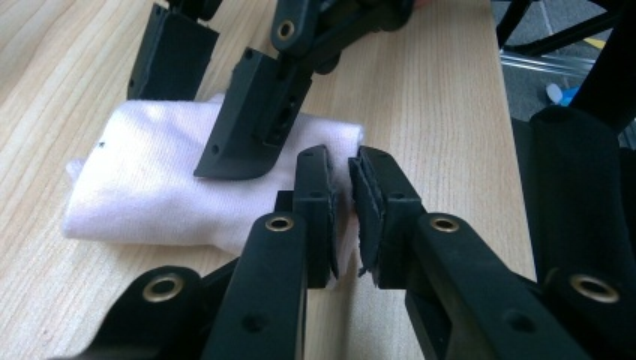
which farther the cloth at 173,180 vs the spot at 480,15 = the spot at 480,15
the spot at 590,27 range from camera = 99.4 cm
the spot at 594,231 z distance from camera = 17.7 cm
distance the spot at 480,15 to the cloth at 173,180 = 19.0 cm
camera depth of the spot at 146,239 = 9.8 cm
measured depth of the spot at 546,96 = 104.0 cm
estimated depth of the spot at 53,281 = 10.5 cm
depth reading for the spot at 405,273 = 8.0 cm
